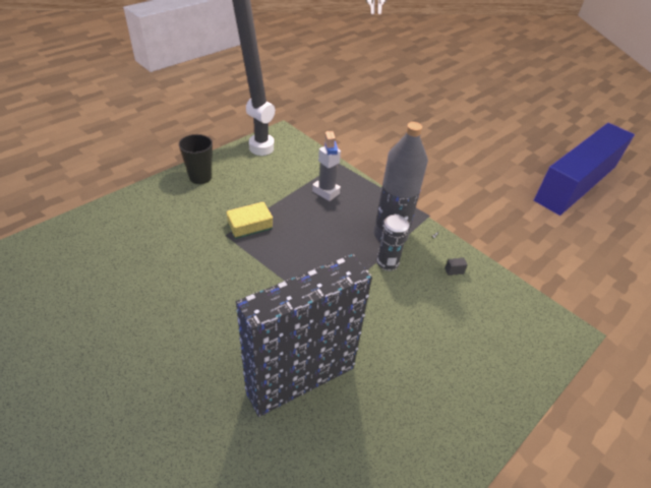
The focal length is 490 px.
> What's the depth to the bottle seen at (402,179)?
About 105.7 cm
> For this image, is the camera closer to the box seen at (302,331) or not, when compared with the block seen at (456,266)? Reply YES or NO.
YES
> How far off is the can seen at (392,242) from whoever took this picture?
About 107.2 cm
